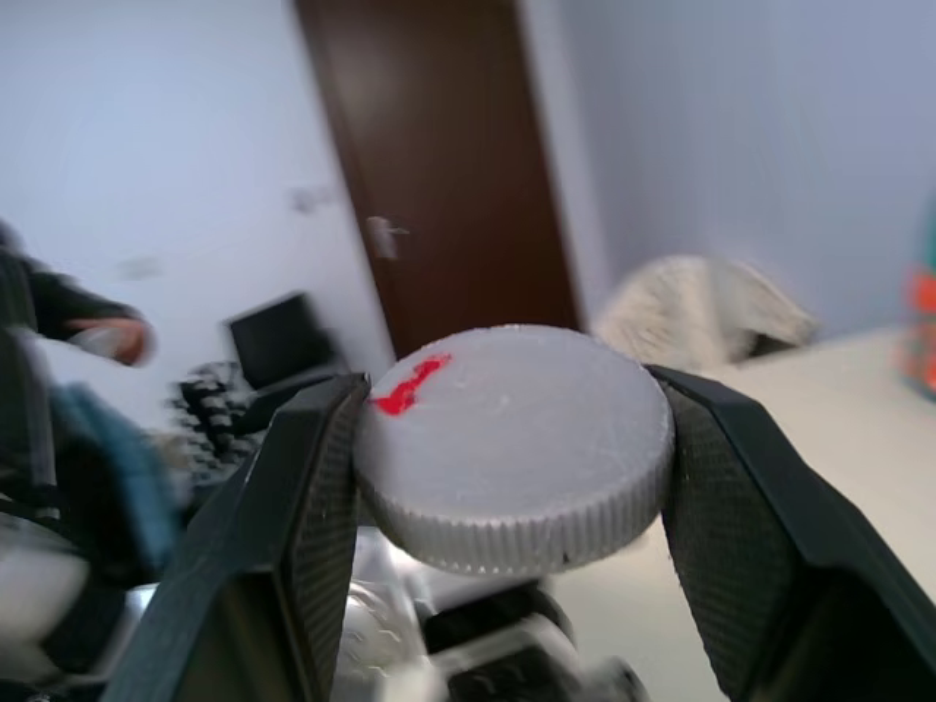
For the round grey screw lid at (512, 446), the width is 48 mm.
The round grey screw lid at (512, 446) appears at a camera distance of 85 mm.
